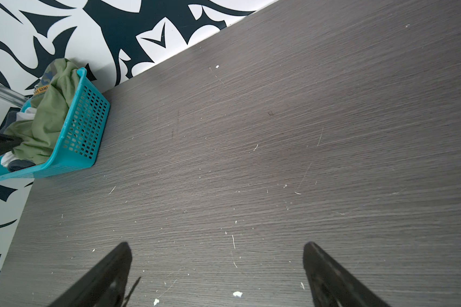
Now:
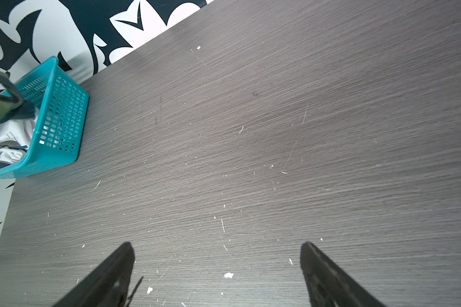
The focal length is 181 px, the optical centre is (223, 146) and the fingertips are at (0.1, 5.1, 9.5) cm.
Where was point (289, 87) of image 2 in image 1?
[305, 110]
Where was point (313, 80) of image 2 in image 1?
[329, 104]
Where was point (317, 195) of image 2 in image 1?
[331, 219]
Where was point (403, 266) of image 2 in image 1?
[422, 302]
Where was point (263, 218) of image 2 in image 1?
[275, 237]
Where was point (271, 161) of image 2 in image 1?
[285, 181]
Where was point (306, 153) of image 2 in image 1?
[320, 176]
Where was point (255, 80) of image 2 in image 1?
[271, 101]
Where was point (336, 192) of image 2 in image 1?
[351, 217]
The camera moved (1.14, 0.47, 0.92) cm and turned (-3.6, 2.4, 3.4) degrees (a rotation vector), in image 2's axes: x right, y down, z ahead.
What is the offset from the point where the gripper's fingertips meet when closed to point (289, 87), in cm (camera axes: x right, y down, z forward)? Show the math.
Match in image 1: (305, 110)
Lens distortion: small
Corrected for the turn = (305, 110) rotated by (3.6, -2.4, -3.4) degrees = (295, 94)
Shift in y = 94 - 87 = 7 px, too small to triangulate
Estimated depth ~ 27.1 cm
Right of the camera ~ 9.9 cm
Down from the camera ~ -8.2 cm
Offset = (right, down, depth) - fingertips = (9.9, -8.2, 27.1) - (0.1, 5.1, 9.5) = (9.8, -13.3, 17.6) cm
If I closed now, would that point be between the fingertips? no
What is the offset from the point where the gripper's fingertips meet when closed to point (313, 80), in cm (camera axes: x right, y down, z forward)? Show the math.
Match in image 1: (329, 104)
Lens distortion: small
Corrected for the turn = (329, 104) rotated by (3.6, -2.4, -3.4) degrees = (318, 87)
Shift in y = 87 - 80 = 7 px, too small to triangulate
Estimated depth ~ 25.8 cm
Right of the camera ~ 12.9 cm
Down from the camera ~ -8.8 cm
Offset = (right, down, depth) - fingertips = (12.9, -8.8, 25.8) - (0.1, 5.1, 9.5) = (12.8, -13.9, 16.3) cm
If I closed now, would that point be between the fingertips? no
